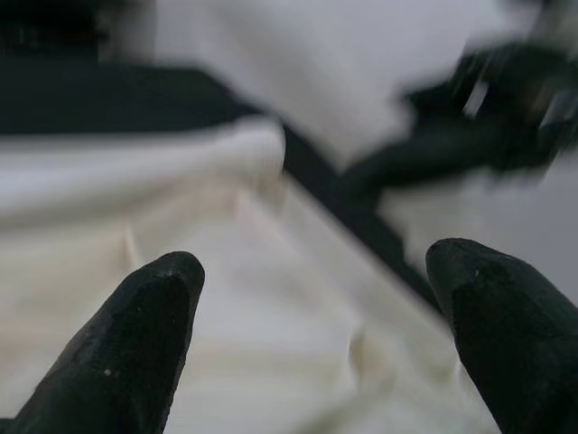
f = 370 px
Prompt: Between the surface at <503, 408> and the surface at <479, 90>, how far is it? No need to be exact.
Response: Around 17 cm, point to point.

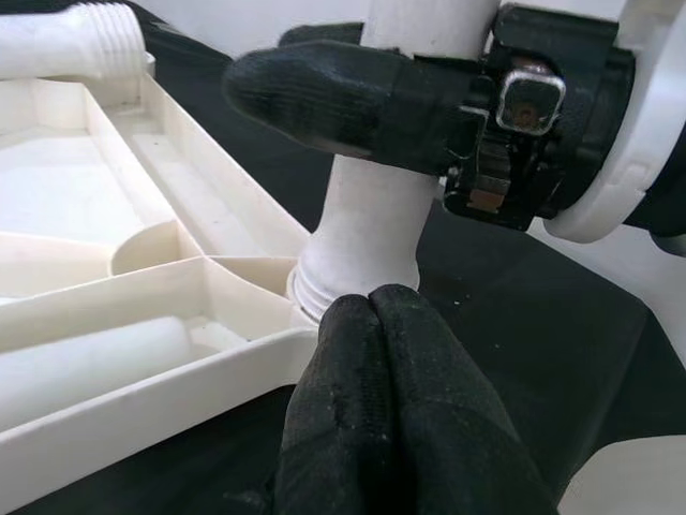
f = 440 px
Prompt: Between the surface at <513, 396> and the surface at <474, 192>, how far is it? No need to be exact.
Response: Around 17 cm, point to point.

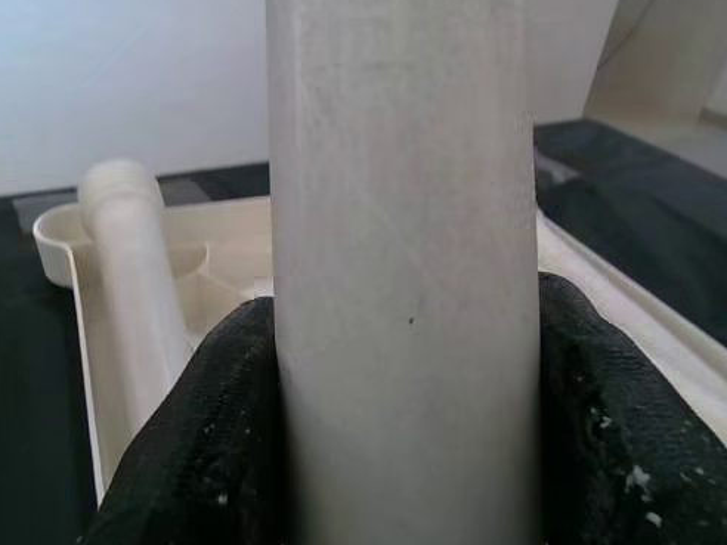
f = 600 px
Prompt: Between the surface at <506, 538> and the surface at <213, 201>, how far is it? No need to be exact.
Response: Around 42 cm, point to point.

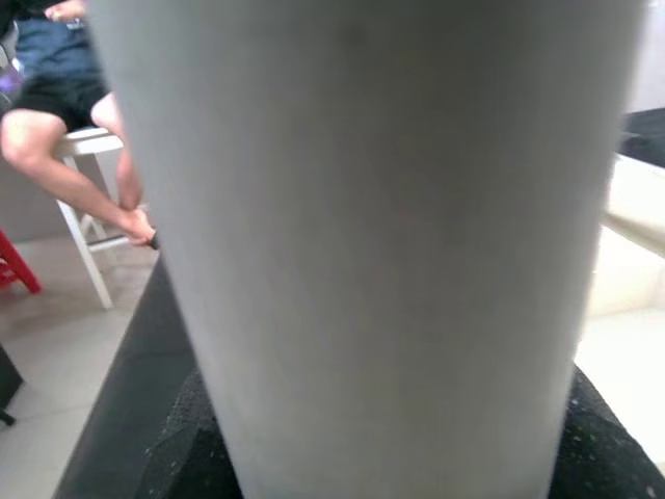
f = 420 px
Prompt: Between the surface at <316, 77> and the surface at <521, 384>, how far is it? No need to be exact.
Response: Around 4 cm, point to point.

